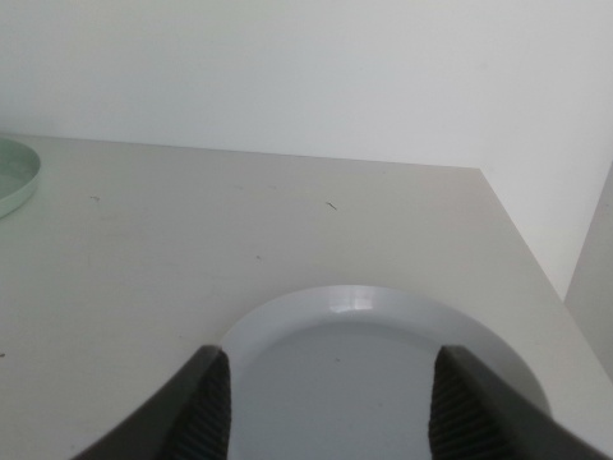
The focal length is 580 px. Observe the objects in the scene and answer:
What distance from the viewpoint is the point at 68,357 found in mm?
347

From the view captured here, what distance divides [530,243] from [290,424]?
1.671 feet

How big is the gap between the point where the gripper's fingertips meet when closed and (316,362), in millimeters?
237

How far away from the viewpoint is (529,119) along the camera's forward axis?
2.087 ft

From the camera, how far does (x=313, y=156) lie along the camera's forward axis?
65.8 centimetres

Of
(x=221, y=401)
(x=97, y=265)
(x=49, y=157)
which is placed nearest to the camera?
(x=221, y=401)

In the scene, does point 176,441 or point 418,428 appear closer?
point 176,441

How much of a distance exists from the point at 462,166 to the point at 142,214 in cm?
36.4

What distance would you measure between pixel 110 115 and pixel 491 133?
422mm

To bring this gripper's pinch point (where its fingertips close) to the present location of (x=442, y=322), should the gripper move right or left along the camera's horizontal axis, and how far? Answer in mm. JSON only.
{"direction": "right", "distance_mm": 82}

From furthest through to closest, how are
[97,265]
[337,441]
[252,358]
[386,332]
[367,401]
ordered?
[97,265], [386,332], [252,358], [367,401], [337,441]

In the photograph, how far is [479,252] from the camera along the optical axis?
0.493m

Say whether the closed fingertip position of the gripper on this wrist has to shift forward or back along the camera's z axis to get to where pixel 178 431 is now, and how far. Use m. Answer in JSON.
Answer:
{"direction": "back", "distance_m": 0.038}

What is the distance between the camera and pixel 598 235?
2.256 ft

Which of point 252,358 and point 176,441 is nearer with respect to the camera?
point 176,441

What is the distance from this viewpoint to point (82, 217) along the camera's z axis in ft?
1.634

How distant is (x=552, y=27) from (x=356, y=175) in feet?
0.805

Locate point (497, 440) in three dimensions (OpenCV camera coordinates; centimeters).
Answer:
(2.8, 3.1, 8.5)

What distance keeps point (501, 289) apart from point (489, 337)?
0.335 ft

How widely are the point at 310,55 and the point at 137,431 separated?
56.4cm

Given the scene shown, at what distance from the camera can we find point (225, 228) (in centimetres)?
50.1

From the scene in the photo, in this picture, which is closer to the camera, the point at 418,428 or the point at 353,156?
the point at 418,428

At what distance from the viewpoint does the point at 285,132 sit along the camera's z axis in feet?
2.121

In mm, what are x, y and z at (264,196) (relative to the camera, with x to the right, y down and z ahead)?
(-40, -33, 562)

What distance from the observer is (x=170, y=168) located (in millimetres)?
601

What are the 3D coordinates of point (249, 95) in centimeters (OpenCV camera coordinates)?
(-6.2, -14.6, 62.6)

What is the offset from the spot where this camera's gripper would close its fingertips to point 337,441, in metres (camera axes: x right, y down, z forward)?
(0.010, 0.078, 0.181)
